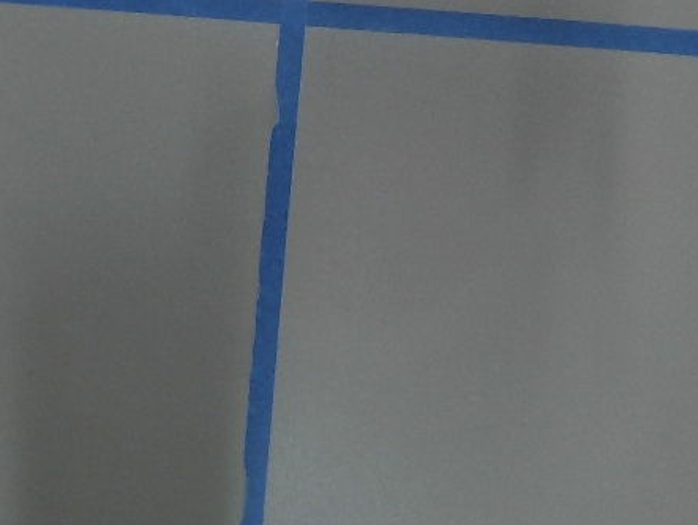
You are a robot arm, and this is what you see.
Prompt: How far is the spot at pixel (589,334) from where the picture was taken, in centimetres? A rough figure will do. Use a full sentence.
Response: The camera is separated from the spot at pixel (589,334) by 30 cm.

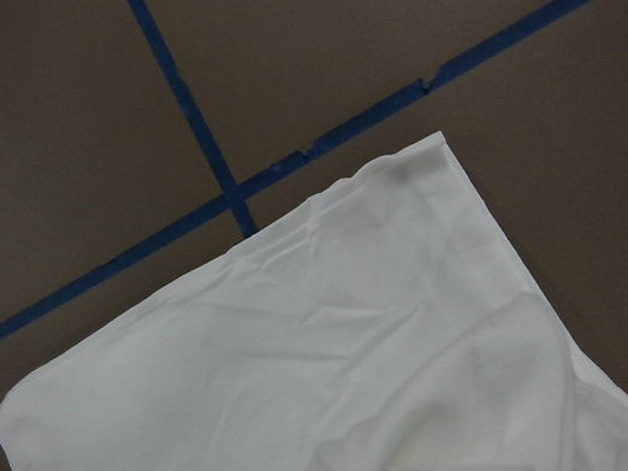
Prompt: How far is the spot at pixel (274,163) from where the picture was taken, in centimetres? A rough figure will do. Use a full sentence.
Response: The camera is separated from the spot at pixel (274,163) by 32 cm.

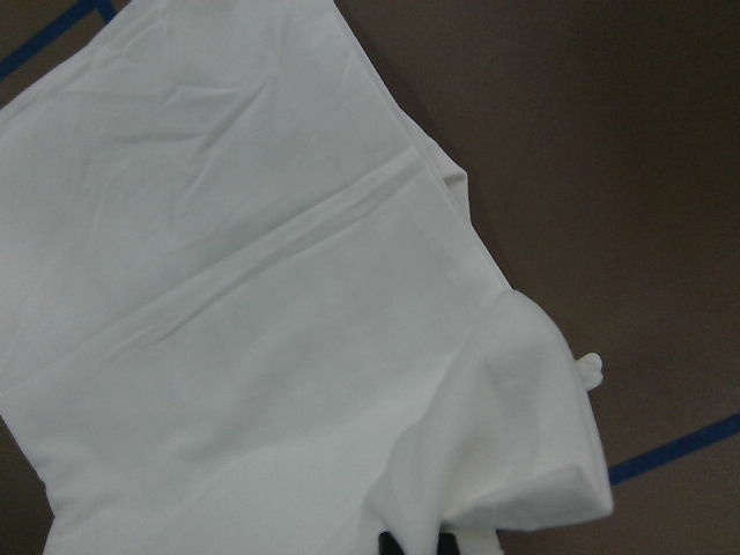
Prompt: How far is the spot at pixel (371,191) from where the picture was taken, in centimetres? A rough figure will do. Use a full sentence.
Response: The camera is separated from the spot at pixel (371,191) by 31 cm.

